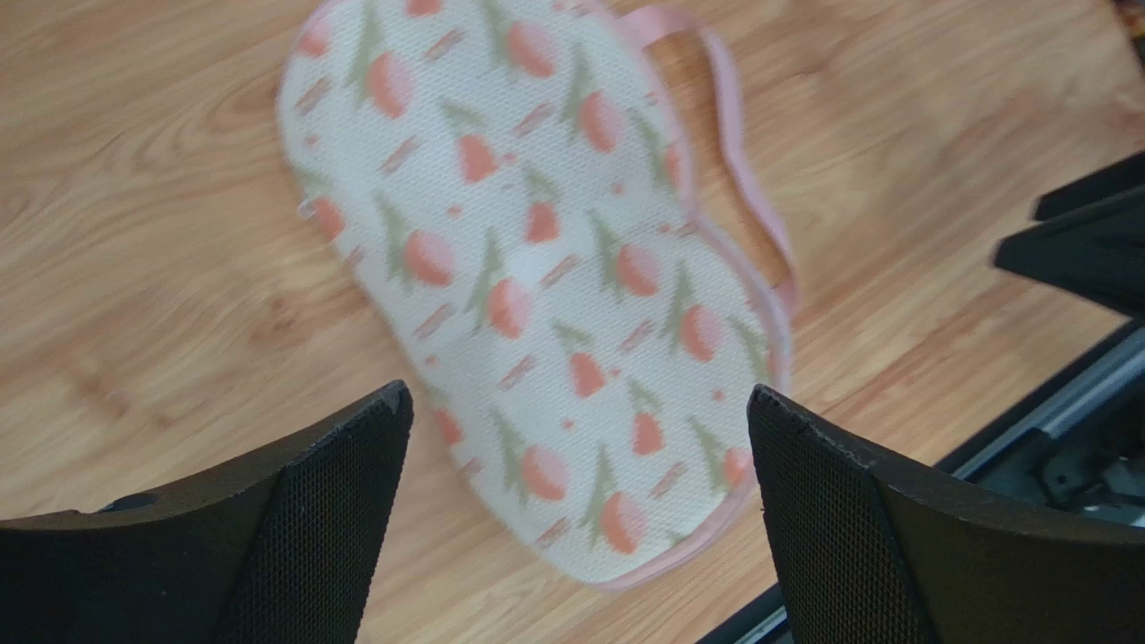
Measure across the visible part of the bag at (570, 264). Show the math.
Real size ≈ 22.5 cm
Opposite edges: (387, 322), (767, 203)
Size in pixels = √((767 - 387)² + (322 - 203)²) = 398 px
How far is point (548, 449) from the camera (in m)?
0.29
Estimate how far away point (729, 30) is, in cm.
34.2
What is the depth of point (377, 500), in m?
0.12
